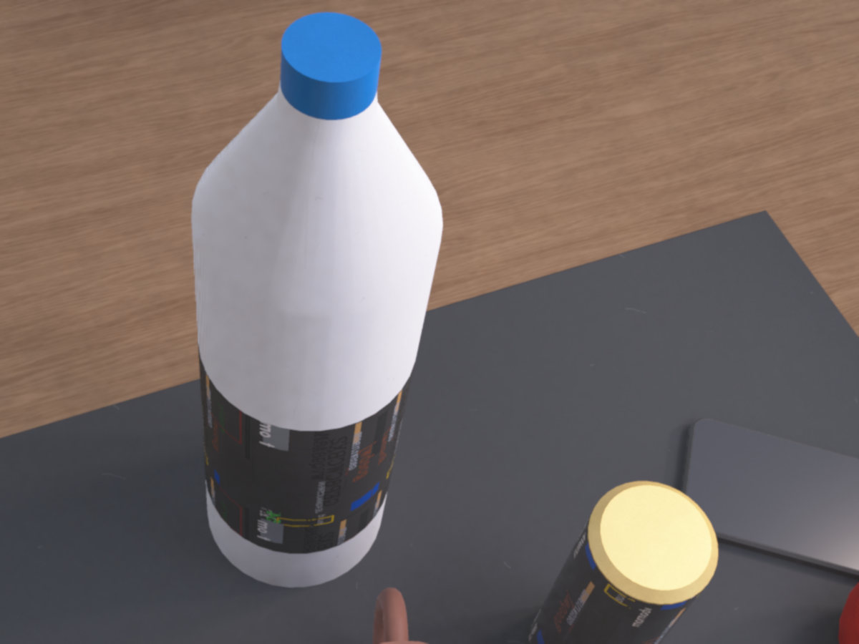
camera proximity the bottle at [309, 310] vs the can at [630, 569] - the bottle
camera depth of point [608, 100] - 2113 mm
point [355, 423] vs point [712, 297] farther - point [712, 297]
